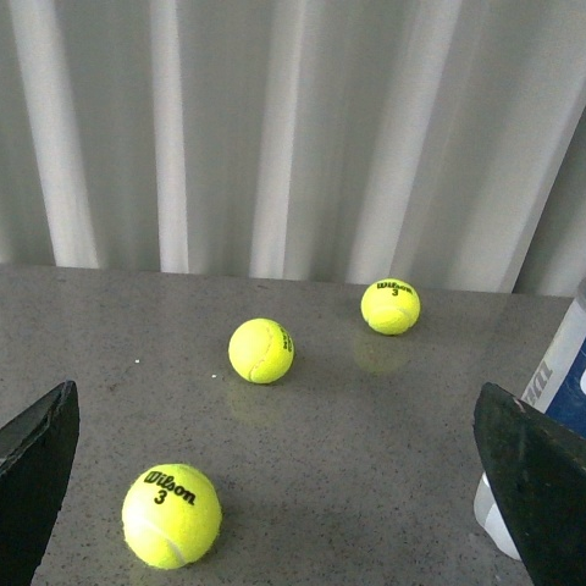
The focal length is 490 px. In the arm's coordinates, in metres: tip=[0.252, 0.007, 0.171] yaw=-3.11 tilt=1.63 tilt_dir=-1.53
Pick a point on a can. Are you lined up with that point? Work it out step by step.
Can: at (569, 404)
Where the gripper would land, going straight down: below the picture
Gap right in the picture ≈ 0.198 m
Gap up in the picture ≈ 0.149 m
Picture right, in the arm's axes = (cos(yaw), sin(yaw)) = (cos(-3.11), sin(-3.11)) = (-1.000, -0.032)
Picture up, in the arm's axes = (-sin(yaw), cos(yaw)) = (0.032, -1.000)
Move = gap right × picture right + gap up × picture up = 0.198 × (-1.000, -0.032) + 0.149 × (0.032, -1.000) = (-0.193, -0.155) m
New position = tip + move = (0.252, 0.007) + (-0.193, -0.155) = (0.059, -0.148) m
Length of the move = √((-0.193)² + (-0.155)²) = 0.248 m
Lined up (within 0.02 m)? 0.248 ≥ 0.02, so no
